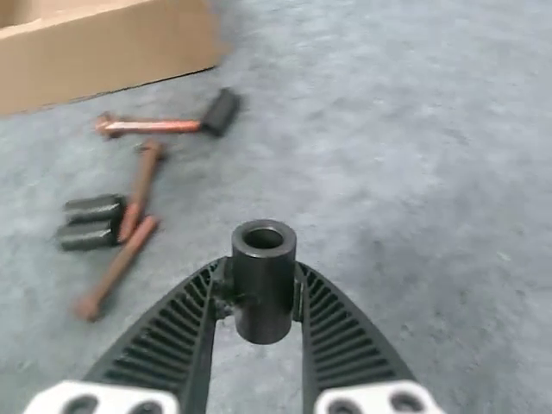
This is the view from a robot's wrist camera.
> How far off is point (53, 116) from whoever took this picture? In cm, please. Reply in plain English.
About 30.6 cm.
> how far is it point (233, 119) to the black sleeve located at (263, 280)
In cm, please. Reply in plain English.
I get 20.6 cm.
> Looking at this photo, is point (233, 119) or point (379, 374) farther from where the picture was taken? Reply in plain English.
Point (233, 119).
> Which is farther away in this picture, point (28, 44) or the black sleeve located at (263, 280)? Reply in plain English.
My answer is point (28, 44).
